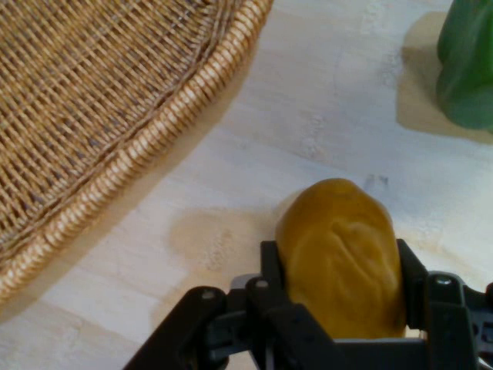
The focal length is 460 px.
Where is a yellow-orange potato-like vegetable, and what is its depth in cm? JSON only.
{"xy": [339, 247], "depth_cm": 15.7}
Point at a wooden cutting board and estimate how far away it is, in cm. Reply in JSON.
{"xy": [254, 177], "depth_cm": 25.8}
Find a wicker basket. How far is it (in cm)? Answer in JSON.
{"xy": [100, 101], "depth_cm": 25.8}
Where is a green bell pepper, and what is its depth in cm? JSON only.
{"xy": [467, 65], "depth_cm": 18.4}
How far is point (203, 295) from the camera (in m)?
0.13
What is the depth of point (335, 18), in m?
0.27
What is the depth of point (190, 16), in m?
0.25
